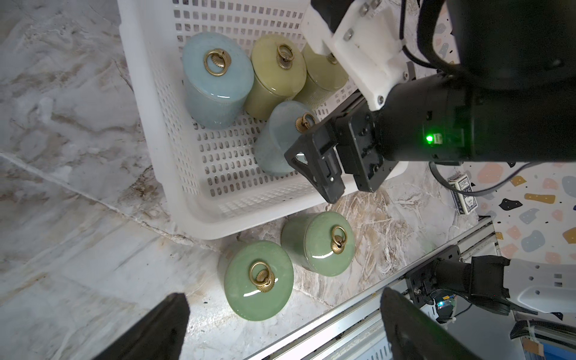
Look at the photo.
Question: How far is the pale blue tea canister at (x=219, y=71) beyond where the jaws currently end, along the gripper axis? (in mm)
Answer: 183 mm

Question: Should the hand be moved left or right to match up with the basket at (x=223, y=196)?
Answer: left

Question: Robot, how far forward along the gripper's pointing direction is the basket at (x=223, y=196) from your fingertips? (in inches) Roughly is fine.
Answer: 8 in

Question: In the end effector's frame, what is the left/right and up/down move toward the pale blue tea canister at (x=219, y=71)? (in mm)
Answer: 71 mm left, then 93 mm up

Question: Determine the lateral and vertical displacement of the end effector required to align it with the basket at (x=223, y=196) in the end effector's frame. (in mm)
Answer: 91 mm left, then 59 mm down

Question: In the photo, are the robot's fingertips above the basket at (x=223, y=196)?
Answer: no

